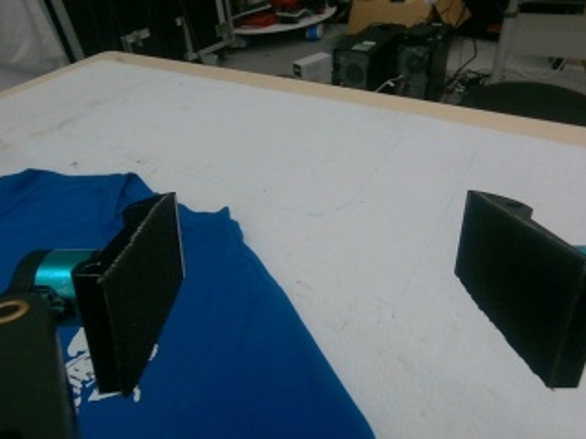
<question>camera to the T-shirt located at (240, 357) distance pls</question>
<answer>Its depth is about 0.227 m.</answer>
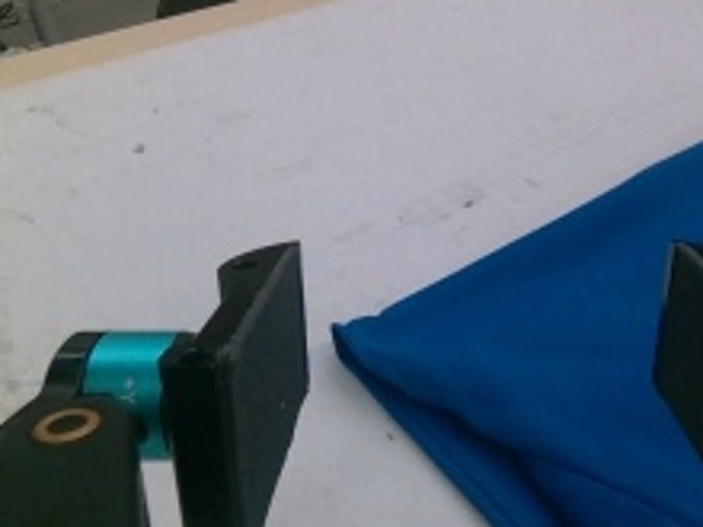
<question>camera to the spot at (509, 221) distance pls</question>
<answer>Its depth is about 0.275 m.</answer>
